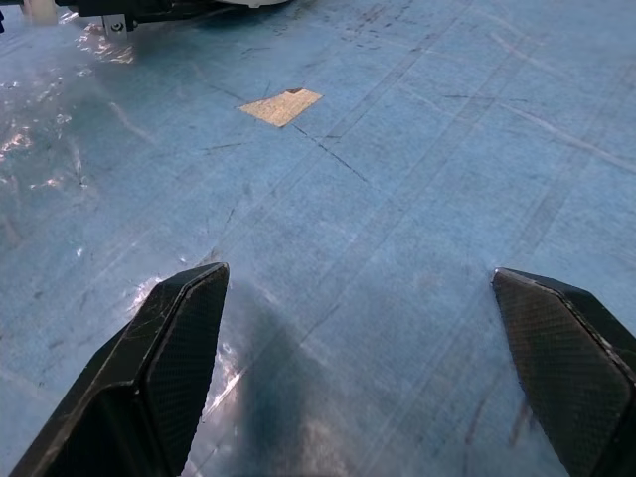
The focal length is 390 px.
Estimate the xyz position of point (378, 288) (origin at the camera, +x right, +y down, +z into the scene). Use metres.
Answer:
(0.019, 0.014, 0.116)

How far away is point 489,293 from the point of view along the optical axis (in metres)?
0.108

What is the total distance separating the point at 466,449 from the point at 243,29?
22.4cm

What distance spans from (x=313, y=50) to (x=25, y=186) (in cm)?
14.9

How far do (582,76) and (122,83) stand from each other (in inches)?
8.54

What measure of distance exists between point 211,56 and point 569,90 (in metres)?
0.170

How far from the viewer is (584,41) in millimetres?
160

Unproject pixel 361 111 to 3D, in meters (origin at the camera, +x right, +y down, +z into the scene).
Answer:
(0.019, -0.053, 0.162)

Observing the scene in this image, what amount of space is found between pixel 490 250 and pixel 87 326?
0.129 meters

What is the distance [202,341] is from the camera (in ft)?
0.269

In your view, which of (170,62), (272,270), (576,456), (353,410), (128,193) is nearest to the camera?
(576,456)

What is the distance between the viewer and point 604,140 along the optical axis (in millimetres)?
130

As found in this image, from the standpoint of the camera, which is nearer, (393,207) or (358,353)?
(358,353)

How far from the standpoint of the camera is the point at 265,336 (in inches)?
4.48

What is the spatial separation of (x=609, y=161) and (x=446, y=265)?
0.066 m

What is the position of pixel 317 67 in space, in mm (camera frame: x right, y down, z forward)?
(2, -83, 185)

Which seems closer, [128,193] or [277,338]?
[277,338]

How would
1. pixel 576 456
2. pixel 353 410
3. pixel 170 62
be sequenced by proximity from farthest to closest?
pixel 170 62 → pixel 353 410 → pixel 576 456

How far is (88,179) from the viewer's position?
0.170 metres

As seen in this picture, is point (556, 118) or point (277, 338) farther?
point (556, 118)

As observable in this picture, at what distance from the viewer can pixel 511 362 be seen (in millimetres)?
97

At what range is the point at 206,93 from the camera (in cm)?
19.0

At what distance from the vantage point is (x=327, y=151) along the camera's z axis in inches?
6.00
